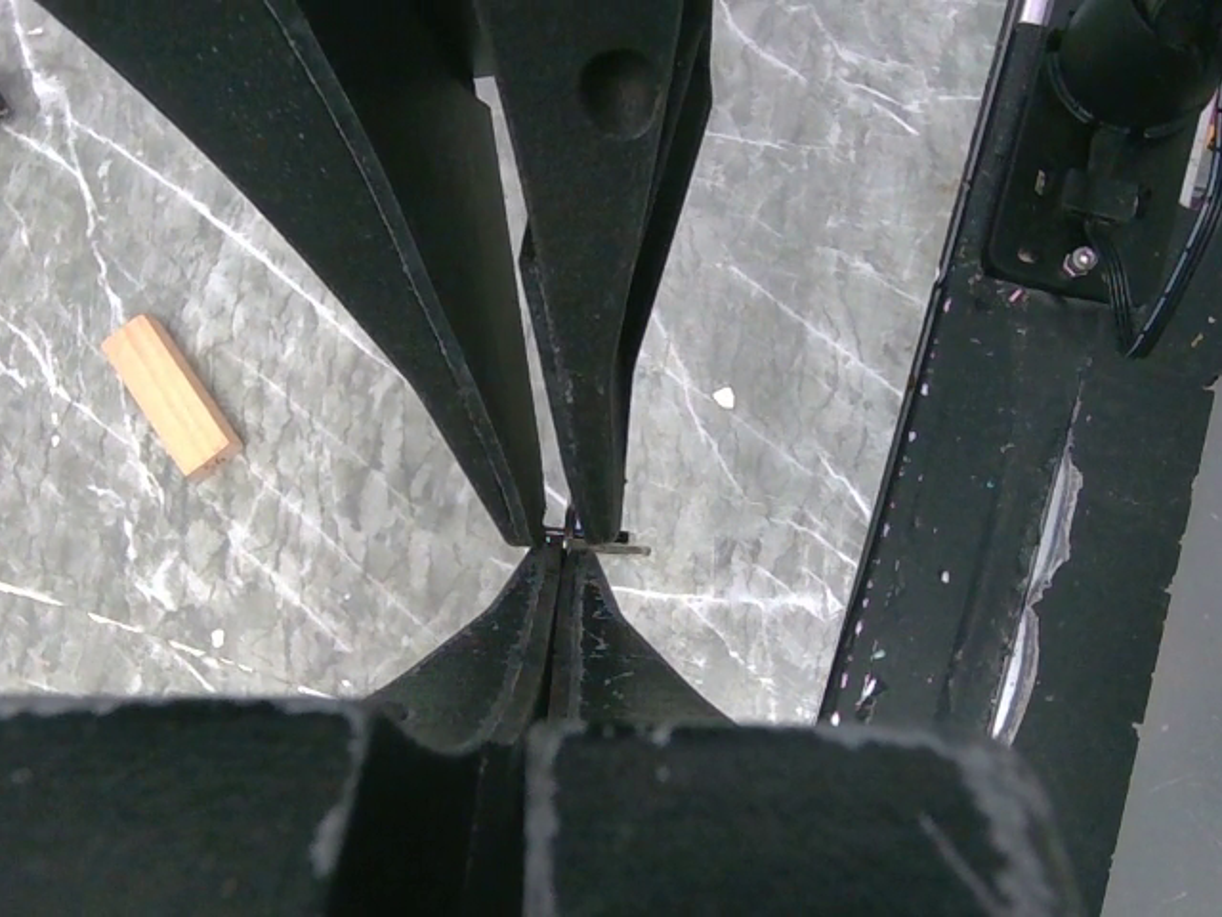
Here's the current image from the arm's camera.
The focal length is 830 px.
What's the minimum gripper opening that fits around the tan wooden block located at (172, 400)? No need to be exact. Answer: 1 inch
